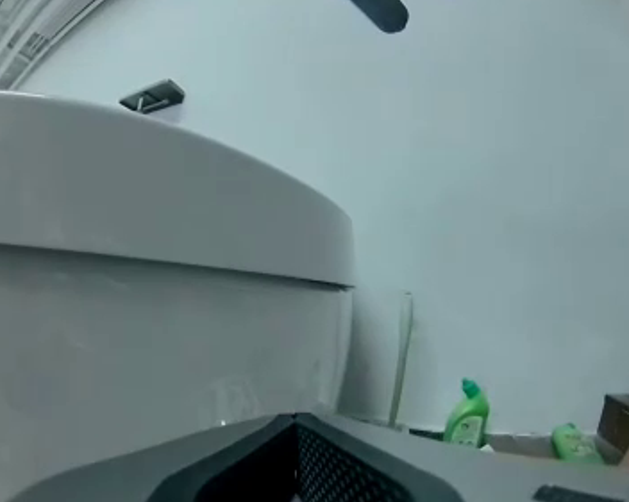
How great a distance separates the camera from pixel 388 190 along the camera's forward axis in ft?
2.01

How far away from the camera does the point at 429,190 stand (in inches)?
23.07

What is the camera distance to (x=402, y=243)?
0.58m

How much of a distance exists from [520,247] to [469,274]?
0.13 m

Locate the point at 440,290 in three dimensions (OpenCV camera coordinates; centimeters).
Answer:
(26.8, 7.8, 54.4)

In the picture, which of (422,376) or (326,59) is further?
(326,59)

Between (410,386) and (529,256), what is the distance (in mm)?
382

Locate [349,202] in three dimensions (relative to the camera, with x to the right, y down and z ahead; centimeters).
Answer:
(8.2, -11.4, 63.8)

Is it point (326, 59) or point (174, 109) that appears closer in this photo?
point (326, 59)

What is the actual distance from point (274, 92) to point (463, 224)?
2.087 feet

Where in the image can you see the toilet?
(81,297)

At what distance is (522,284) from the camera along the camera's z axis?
495mm

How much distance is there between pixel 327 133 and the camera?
26.98 inches

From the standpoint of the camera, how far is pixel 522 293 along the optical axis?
19.35 inches

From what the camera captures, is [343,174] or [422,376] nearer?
[422,376]

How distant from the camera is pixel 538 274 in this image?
1.602 ft

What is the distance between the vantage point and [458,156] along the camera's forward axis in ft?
1.91

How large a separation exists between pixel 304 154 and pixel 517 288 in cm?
58.7
